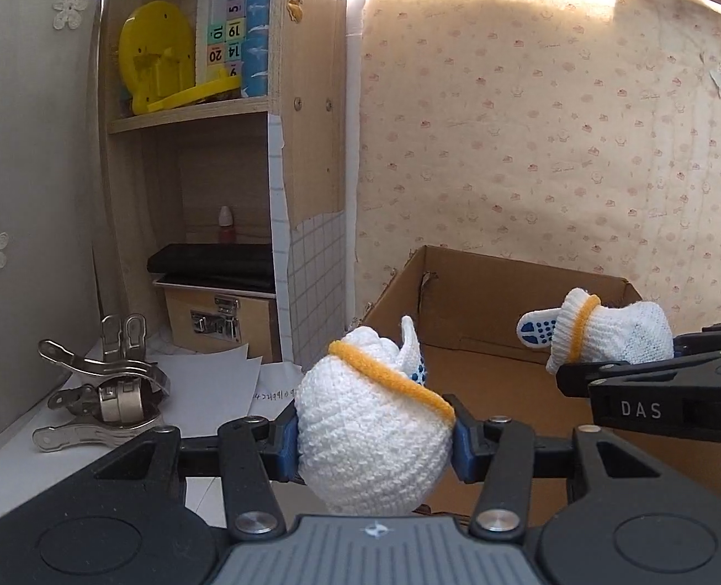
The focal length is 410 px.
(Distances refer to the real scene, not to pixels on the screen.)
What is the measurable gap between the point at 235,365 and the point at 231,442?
0.32m

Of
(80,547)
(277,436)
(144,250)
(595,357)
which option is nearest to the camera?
(80,547)

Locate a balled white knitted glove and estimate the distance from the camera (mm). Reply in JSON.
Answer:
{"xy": [365, 436], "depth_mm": 104}

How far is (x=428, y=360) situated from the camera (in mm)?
432

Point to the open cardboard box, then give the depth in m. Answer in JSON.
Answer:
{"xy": [498, 288], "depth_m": 0.404}

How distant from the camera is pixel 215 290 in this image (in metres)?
0.39

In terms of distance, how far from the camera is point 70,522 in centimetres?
4.9

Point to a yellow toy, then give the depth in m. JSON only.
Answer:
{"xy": [161, 62], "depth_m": 0.326}

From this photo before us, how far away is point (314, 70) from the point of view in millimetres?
305

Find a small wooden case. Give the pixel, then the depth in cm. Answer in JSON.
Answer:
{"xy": [215, 309], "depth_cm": 39.9}

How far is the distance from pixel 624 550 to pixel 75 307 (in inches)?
17.04

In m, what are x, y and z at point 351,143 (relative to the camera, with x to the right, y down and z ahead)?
(-0.010, -0.152, 0.400)

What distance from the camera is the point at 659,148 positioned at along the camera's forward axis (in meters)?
0.30

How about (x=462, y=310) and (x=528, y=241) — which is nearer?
(x=528, y=241)

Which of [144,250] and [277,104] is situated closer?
[277,104]

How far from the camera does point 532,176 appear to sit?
35.7cm

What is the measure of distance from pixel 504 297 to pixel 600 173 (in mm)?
161

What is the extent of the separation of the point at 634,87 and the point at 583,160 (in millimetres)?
95

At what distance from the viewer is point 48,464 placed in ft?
0.83

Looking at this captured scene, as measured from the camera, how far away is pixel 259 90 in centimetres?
28.3

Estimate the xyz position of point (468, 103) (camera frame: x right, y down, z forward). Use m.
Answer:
(0.101, -0.179, 0.350)
